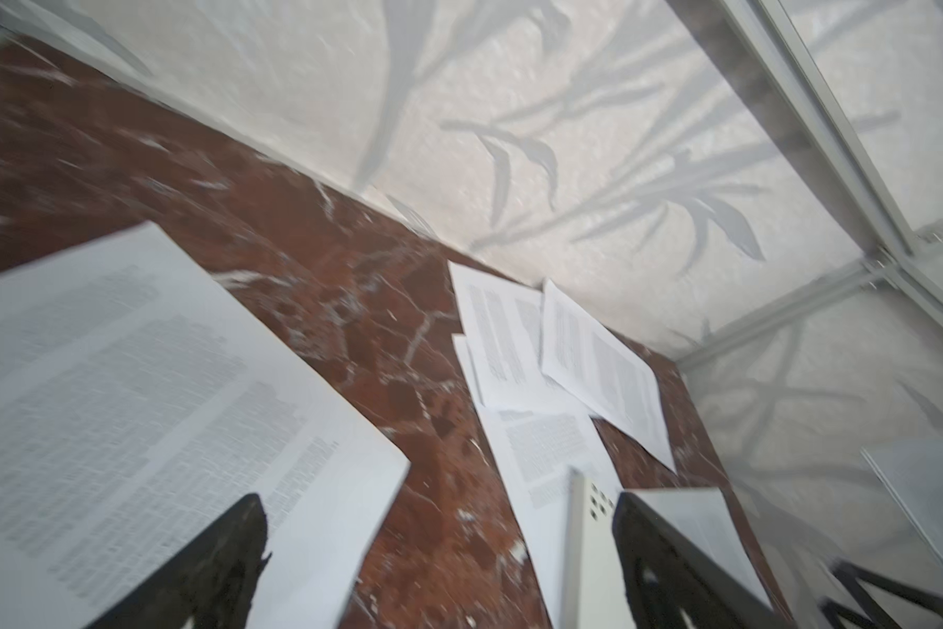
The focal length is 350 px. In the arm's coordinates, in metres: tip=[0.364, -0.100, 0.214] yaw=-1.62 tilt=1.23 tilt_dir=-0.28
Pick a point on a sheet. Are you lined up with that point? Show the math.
Sheet: pixel (127, 404)
Where the gripper would land, going straight down: (258, 583)
Error right in the picture ≈ -0.107 m
Error up in the picture ≈ 0.086 m
Picture right, in the arm's axes = (cos(yaw), sin(yaw)) = (cos(-1.62), sin(-1.62)) = (-0.049, -0.999)
Picture up, in the arm's axes = (-sin(yaw), cos(yaw)) = (0.999, -0.049)
Move = error right · picture right + error up · picture up = -0.107 · (-0.049, -0.999) + 0.086 · (0.999, -0.049) = (0.091, 0.103) m
Target = tip + move = (0.364, -0.100) + (0.091, 0.103) = (0.455, 0.003) m
Length of the move = √(0.091² + 0.103²) = 0.137 m
Lined up (within 0.02 m)? 0.137 ≥ 0.02, so no
